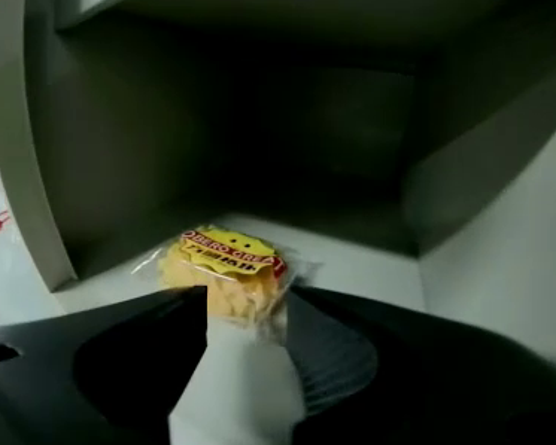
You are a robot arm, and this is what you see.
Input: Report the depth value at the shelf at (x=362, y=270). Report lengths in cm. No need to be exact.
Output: 21 cm
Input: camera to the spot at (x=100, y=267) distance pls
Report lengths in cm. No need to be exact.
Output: 16 cm
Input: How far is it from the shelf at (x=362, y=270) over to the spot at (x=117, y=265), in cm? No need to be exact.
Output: 22 cm
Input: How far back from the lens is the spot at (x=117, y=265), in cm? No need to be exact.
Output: 17 cm
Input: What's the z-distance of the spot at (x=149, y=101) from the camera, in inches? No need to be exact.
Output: 7 in
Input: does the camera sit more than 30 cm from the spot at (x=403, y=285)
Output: no
